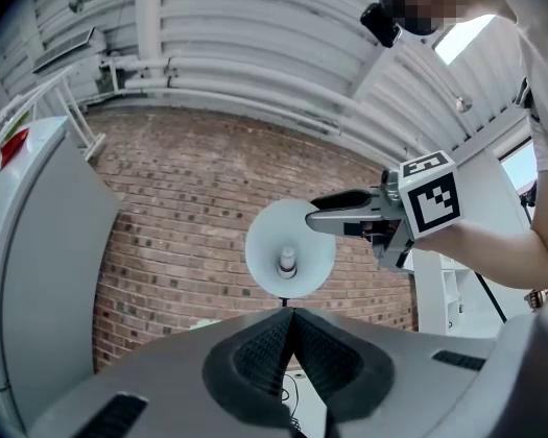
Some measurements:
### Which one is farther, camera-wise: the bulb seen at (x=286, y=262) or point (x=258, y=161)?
Point (x=258, y=161).

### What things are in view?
A white lampshade with a bulb inside, a gripper with black-and-white markers, a person's arm, a brick wall and a white ceiling with pipes are in view.

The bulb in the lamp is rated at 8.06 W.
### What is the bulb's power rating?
The bulb is rated at 8.06 W.

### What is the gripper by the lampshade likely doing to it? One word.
Adjusting

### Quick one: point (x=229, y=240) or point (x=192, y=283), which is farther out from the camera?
Point (x=229, y=240).

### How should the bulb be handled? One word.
Gently

